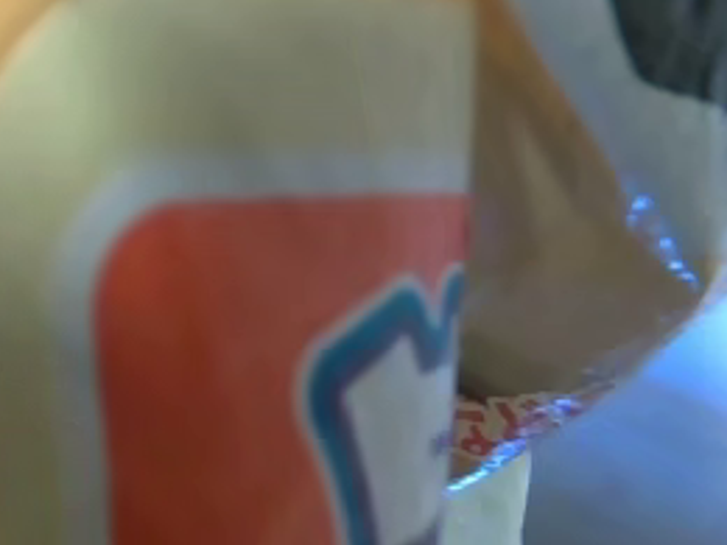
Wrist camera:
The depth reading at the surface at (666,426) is twenty centimetres.
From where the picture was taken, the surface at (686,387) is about twenty centimetres away.
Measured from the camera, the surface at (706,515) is twenty-one centimetres away.
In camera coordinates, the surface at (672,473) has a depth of twenty-one centimetres.
